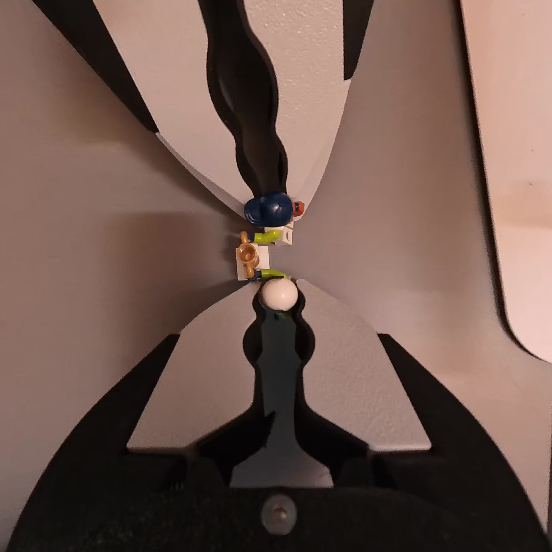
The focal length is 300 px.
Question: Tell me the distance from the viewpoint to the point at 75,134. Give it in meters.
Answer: It's 0.168 m away.

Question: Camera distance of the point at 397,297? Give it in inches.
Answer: Its depth is about 5.6 in.

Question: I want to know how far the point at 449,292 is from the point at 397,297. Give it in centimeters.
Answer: Approximately 2.4 cm.

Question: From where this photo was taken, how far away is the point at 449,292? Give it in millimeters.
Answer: Around 140 mm.

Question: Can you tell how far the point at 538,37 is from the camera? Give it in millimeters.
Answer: About 137 mm.

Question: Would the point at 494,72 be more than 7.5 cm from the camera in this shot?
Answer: yes

